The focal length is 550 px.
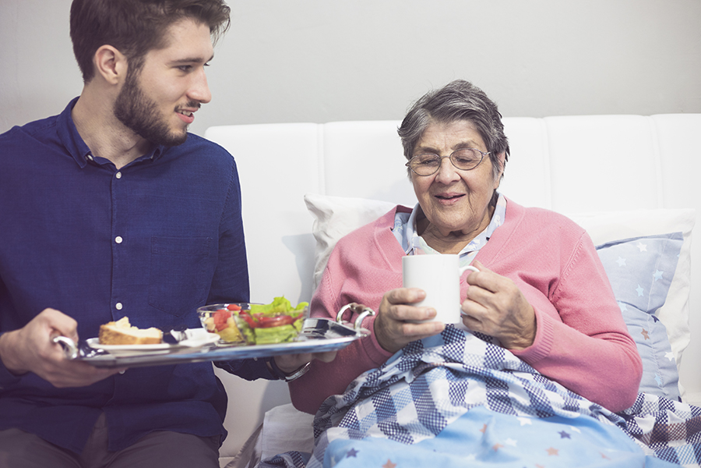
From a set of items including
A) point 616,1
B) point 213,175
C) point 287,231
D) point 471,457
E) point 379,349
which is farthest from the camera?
point 616,1

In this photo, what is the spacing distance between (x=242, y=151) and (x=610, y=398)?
123cm

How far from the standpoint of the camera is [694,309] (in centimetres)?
168

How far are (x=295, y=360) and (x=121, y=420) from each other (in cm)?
39

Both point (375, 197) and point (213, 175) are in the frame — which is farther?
point (375, 197)

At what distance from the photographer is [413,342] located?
115 cm

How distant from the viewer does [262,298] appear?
170cm

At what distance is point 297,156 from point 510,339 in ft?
3.10

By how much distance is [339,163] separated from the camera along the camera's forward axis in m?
1.78

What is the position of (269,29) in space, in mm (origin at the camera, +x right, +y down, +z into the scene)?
(-306, -768, 2059)

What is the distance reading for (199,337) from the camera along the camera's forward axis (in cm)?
97

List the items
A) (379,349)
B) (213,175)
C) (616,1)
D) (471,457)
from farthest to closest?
(616,1) → (213,175) → (379,349) → (471,457)

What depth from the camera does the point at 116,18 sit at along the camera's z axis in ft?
3.88

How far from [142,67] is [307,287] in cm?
81

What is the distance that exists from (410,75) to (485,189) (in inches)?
34.9

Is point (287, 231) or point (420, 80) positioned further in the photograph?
point (420, 80)

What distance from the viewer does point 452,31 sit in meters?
2.09

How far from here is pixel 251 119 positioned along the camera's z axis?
2092 mm

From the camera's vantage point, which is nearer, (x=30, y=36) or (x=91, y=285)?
(x=91, y=285)

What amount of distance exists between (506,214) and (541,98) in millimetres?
912

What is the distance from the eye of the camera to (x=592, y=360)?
1.11 m

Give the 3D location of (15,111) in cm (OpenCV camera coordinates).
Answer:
(-126, -46, 206)

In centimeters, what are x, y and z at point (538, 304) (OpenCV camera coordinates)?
(42, 16, 123)
